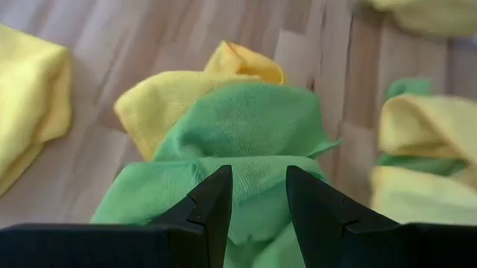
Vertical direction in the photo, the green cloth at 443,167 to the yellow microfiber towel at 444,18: up.
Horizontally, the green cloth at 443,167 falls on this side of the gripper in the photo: right
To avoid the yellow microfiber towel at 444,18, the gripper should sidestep left.
